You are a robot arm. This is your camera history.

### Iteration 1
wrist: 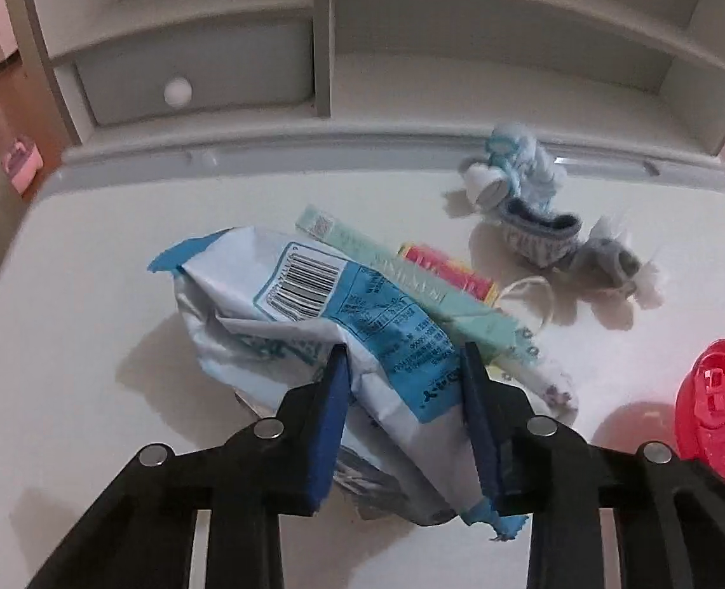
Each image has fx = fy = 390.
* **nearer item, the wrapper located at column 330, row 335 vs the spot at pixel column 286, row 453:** the spot at pixel column 286, row 453

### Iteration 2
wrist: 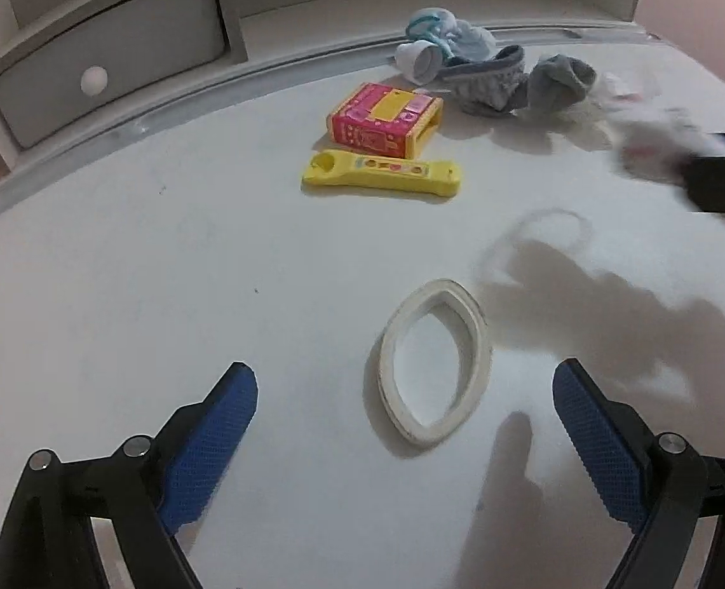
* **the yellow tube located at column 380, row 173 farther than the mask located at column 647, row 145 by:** 3.2 inches
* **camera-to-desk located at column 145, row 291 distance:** 6.5 inches
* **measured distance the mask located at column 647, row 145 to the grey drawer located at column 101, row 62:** 14.5 inches
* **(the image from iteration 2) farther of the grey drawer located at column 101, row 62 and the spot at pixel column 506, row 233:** the grey drawer located at column 101, row 62
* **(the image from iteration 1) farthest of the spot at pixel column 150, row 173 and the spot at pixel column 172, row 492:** the spot at pixel column 150, row 173

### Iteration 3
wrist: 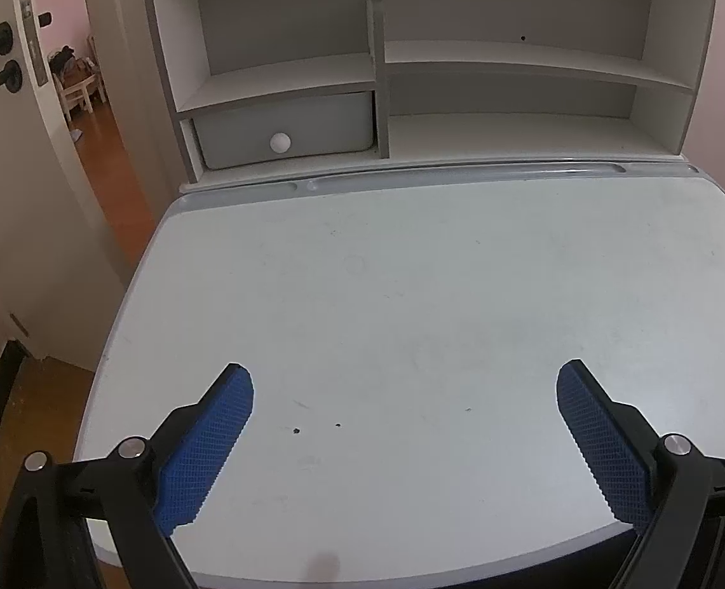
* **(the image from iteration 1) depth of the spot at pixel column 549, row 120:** 12.8 inches
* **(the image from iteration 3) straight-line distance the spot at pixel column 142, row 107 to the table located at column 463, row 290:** 23.4 inches
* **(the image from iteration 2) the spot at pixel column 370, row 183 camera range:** 7.2 inches
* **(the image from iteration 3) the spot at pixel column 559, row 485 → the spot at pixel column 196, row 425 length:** 8.5 inches
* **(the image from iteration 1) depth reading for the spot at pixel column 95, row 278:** 8.6 inches
